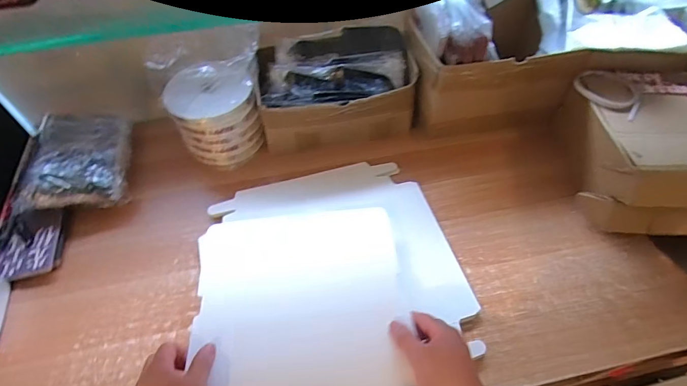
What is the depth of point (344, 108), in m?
0.626
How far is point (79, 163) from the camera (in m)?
0.637
